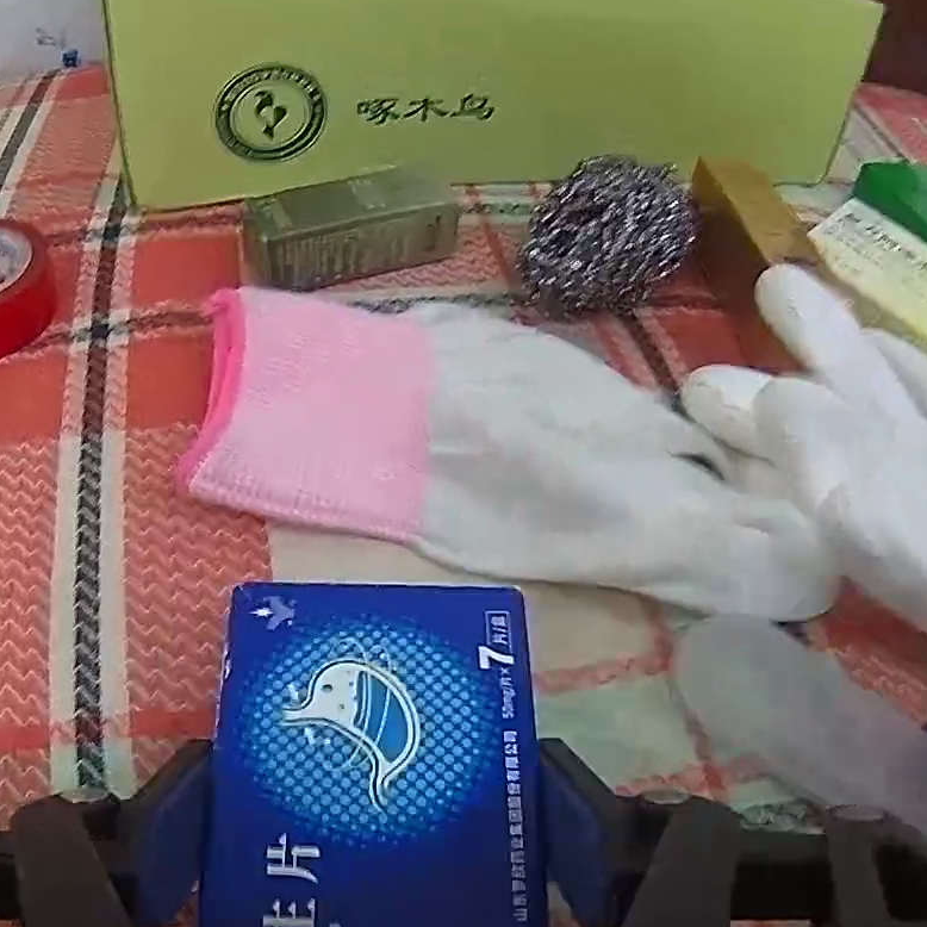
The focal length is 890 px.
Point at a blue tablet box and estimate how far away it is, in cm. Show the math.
Position in the image: (377, 863)
Endpoints: (212, 801), (536, 801)
Size in pixels = 536 - 212 = 324 px
Actual size: about 5.0 cm
Depth = focal length * actual size / size in pixels = 890 * 5.0 / 324 = 13.7 cm
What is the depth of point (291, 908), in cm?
12.2
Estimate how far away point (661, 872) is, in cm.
8.6
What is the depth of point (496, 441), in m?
0.189
